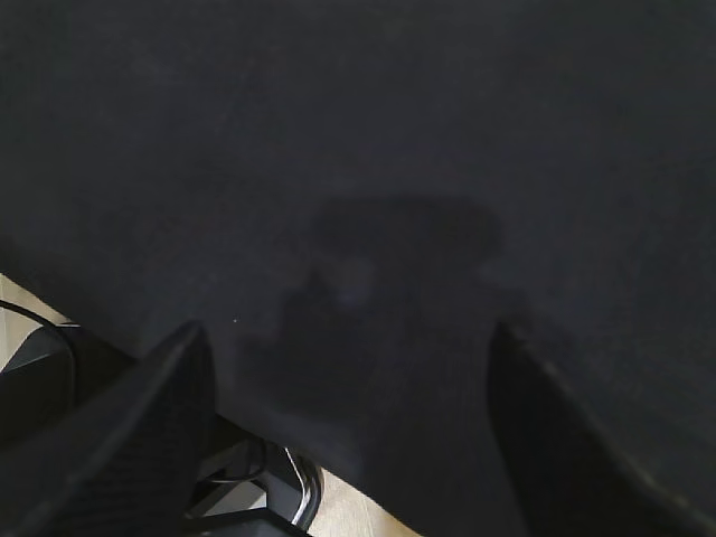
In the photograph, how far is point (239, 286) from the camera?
0.777 feet

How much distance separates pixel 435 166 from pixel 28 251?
0.607 ft

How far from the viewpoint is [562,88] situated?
26.0cm

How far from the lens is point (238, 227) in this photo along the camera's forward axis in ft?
0.802

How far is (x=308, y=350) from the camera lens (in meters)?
0.229

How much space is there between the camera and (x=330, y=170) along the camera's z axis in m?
0.251

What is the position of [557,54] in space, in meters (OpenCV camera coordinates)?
(0.094, -0.093, 0.265)

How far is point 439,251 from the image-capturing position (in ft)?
0.785

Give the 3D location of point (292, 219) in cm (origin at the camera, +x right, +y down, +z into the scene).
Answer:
(-3.0, -1.3, 24.5)

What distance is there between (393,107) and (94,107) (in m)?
0.142

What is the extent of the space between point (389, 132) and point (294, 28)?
74mm

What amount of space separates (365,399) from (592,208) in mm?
129

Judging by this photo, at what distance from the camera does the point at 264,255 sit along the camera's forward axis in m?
0.240

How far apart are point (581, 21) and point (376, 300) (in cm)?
17.0

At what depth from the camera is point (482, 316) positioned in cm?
23.1

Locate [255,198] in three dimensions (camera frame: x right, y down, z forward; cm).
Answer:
(-4.7, -2.2, 24.8)

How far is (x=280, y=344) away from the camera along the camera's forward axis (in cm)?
22.9

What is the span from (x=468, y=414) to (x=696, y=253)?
120 millimetres
